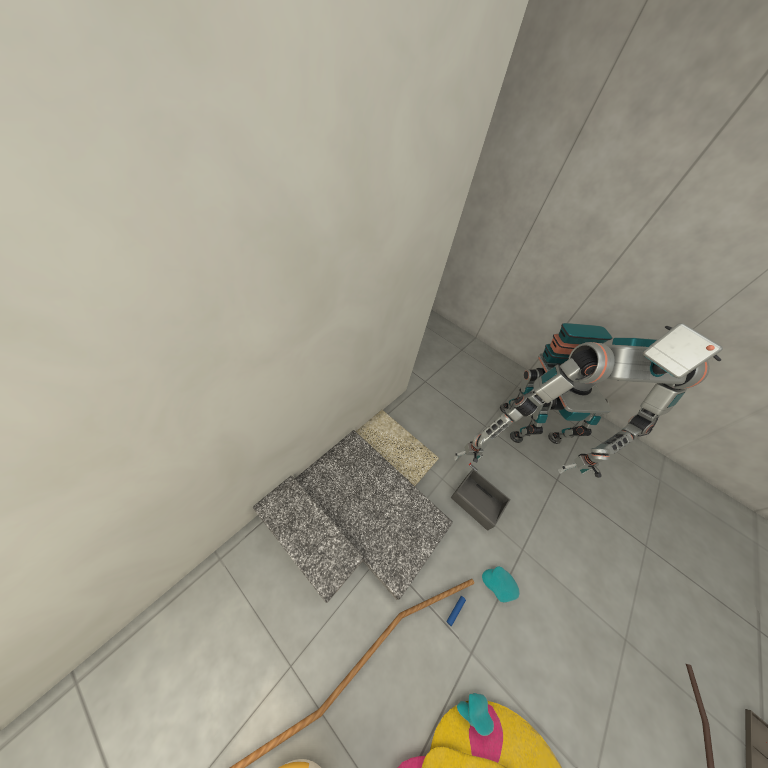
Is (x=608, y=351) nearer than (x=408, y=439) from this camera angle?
Yes

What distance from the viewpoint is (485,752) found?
1156mm

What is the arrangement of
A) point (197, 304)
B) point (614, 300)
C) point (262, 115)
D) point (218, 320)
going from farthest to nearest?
point (614, 300), point (218, 320), point (197, 304), point (262, 115)

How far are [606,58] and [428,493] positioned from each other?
8.430ft

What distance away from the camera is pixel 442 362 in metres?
2.607

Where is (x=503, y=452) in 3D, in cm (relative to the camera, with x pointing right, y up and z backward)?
(88.4, -50.7, -209.5)

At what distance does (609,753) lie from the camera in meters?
1.226

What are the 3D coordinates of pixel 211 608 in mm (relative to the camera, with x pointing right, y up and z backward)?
(-822, -1069, -1349)

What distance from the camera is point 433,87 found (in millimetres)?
787

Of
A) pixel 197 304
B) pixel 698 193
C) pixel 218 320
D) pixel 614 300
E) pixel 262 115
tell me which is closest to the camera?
pixel 262 115

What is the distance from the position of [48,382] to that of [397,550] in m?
1.521

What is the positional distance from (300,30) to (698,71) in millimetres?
1973

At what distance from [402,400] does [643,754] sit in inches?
81.16

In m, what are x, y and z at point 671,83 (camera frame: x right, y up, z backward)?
(1.397, 1.460, -1.376)

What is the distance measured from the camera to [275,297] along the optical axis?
813 millimetres

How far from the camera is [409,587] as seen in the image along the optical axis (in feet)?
4.932

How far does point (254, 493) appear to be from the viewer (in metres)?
1.437

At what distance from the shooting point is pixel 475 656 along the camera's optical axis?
136.6cm

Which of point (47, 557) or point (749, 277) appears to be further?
point (749, 277)

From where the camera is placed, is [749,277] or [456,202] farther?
[749,277]

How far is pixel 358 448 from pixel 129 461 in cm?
123.9

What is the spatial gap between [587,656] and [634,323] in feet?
6.553

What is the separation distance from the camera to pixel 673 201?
156.3 cm
